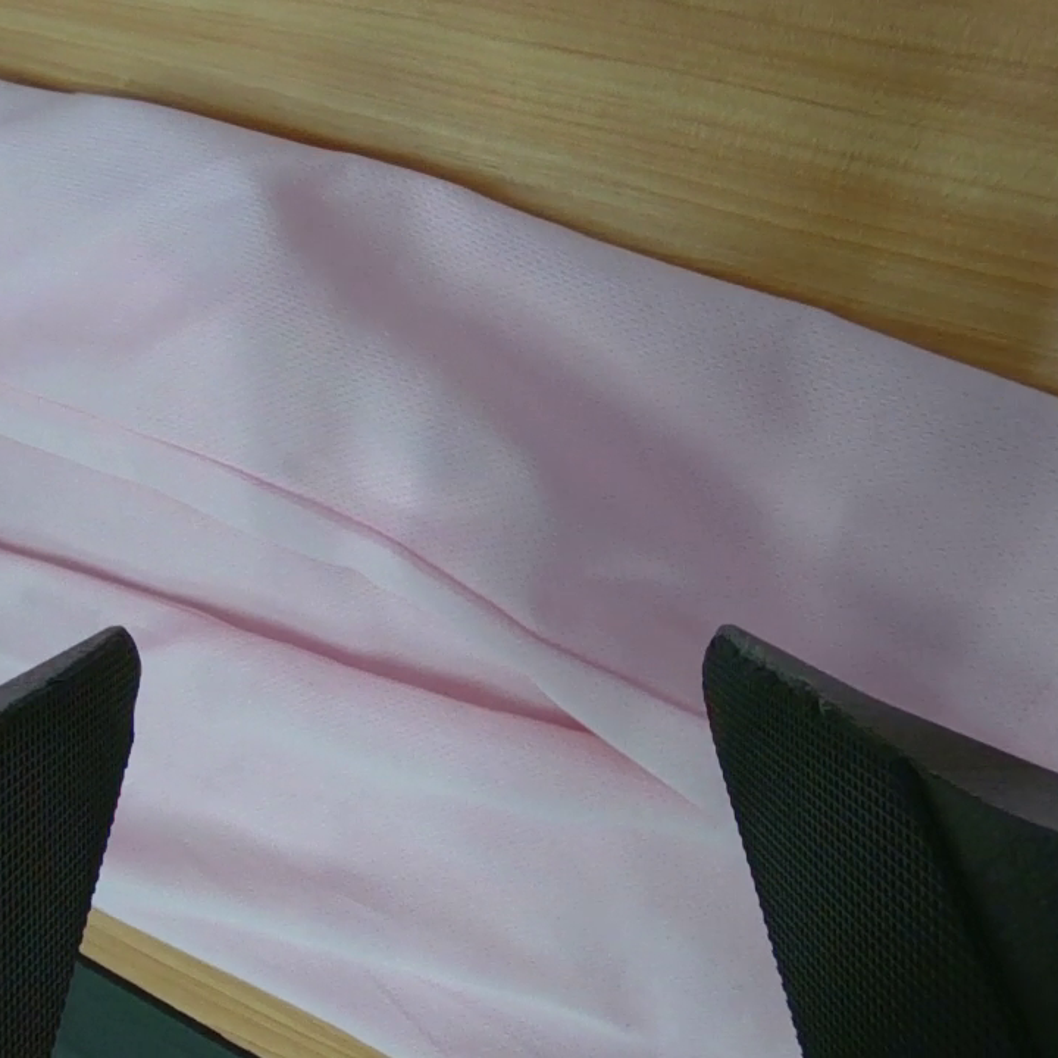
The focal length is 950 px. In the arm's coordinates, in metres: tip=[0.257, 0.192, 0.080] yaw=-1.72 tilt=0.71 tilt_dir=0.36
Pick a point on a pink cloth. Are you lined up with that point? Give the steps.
Pink cloth: pixel (8, 365)
Going straight down, the gripper lands at: (547, 527)
Gap right in the image ≈ -0.150 m
Gap up in the image ≈ 0.031 m
Image right, in the arm's axes = (cos(yaw), sin(yaw)) = (cos(-1.72), sin(-1.72)) = (-0.149, -0.989)
Image up, in the arm's axes = (-sin(yaw), cos(yaw)) = (0.989, -0.149)
Move = gap right × image right + gap up × image up = -0.150 × (-0.149, -0.989) + 0.031 × (0.989, -0.149) = (0.053, 0.144) m
Goal = tip + move = (0.257, 0.192) + (0.053, 0.144) = (0.310, 0.336) m
Length of the move = √(0.053² + 0.144²) = 0.153 m
Lined up (within 0.02 m)? 0.153 ≥ 0.02, so no
